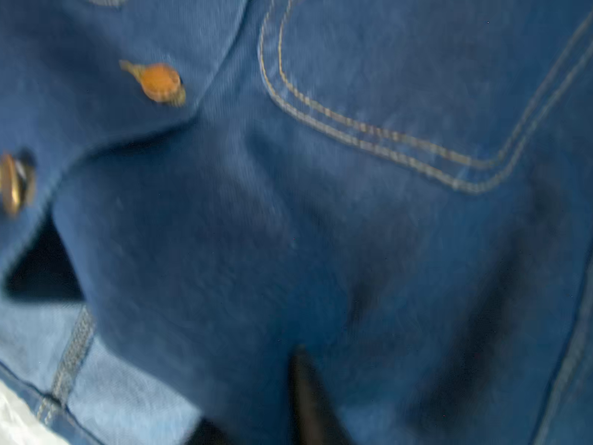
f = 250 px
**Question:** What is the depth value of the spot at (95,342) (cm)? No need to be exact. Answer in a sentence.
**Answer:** That's 13 cm.

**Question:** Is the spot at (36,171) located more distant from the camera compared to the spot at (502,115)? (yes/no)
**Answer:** No.

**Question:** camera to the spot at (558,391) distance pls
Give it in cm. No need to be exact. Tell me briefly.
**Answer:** About 10 cm from the camera.

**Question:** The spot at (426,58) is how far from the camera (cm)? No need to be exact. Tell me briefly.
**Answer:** Roughly 10 cm from the viewpoint.

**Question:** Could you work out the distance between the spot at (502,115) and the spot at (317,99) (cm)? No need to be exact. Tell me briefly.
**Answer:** Close to 7 cm.

